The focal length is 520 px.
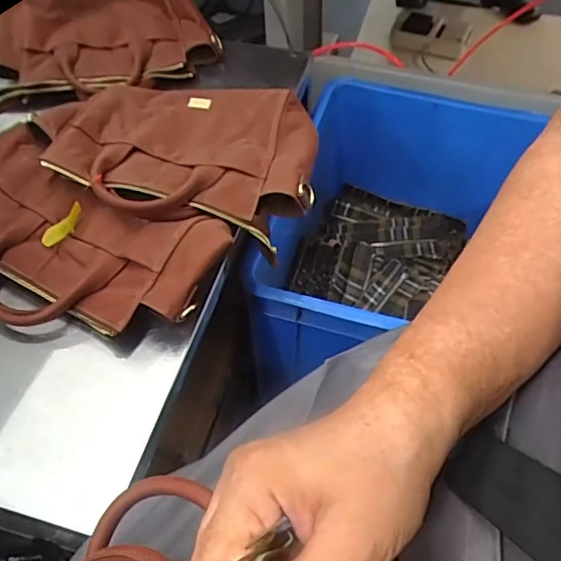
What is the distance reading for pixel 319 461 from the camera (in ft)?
0.657

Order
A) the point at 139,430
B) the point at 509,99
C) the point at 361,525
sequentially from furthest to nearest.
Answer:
the point at 509,99
the point at 139,430
the point at 361,525

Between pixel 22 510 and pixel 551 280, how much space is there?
0.408 m

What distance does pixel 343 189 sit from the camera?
1.076 meters

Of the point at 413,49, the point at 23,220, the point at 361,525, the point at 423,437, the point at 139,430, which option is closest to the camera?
the point at 361,525

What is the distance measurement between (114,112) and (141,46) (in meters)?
0.187

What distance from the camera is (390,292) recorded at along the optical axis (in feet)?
2.932

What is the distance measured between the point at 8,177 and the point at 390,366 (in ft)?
1.533

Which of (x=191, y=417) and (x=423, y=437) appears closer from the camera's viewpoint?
(x=423, y=437)

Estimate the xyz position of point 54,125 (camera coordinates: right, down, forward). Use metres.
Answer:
(-0.238, -0.164, 0.545)

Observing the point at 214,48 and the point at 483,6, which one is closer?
the point at 214,48

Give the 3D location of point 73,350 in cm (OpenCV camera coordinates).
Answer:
(-19.3, 6.5, 48.0)

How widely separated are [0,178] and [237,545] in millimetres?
488

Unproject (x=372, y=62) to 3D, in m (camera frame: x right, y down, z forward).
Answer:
(0.190, -0.452, 1.070)

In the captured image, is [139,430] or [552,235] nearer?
[552,235]

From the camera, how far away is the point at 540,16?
4.628 feet

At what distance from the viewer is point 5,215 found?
52.7cm

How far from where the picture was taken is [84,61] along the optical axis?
708 millimetres

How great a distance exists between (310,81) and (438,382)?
0.727 metres

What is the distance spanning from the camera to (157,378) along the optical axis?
483mm

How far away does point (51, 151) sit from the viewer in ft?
1.724

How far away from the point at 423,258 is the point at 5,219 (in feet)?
2.471

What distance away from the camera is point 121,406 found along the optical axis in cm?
46.8
